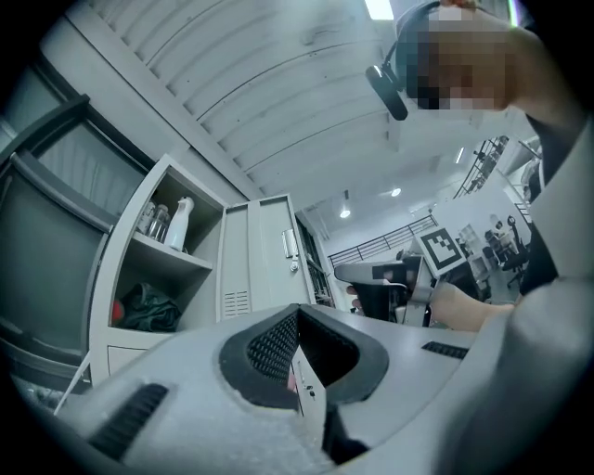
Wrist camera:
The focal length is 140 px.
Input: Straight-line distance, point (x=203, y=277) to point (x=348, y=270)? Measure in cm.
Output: 44.8
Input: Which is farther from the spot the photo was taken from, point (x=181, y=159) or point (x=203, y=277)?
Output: point (x=181, y=159)
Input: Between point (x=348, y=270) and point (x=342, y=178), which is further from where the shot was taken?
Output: point (x=342, y=178)
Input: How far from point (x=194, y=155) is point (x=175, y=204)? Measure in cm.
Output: 93.8
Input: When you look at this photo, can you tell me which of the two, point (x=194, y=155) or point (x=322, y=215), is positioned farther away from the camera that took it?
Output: point (x=322, y=215)
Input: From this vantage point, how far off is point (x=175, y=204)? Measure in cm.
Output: 40.1
